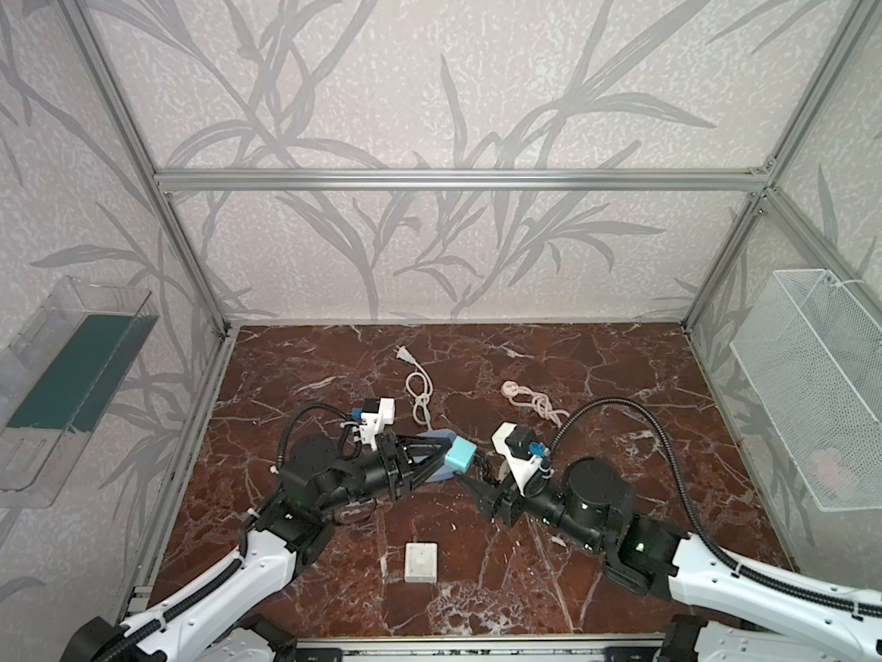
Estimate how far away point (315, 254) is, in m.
1.123
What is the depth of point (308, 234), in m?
1.086
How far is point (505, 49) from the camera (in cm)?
81.6
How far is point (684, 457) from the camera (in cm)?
100.3
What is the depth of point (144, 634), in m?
0.435
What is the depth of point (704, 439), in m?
1.034
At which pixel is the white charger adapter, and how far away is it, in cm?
(421, 566), 83.5 cm
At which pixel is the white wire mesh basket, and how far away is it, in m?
(867, 449), 0.632 m
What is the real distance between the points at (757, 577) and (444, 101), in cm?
84.6
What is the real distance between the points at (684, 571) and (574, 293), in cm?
81.3
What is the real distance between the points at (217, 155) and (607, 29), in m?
0.723
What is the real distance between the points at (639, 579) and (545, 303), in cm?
80.6
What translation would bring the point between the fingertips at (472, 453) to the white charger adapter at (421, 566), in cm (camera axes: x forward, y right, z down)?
12.1, -7.7, 21.3
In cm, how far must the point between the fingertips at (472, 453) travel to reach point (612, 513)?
22.3
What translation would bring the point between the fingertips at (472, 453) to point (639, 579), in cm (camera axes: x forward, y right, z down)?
-16.2, 17.4, 11.3
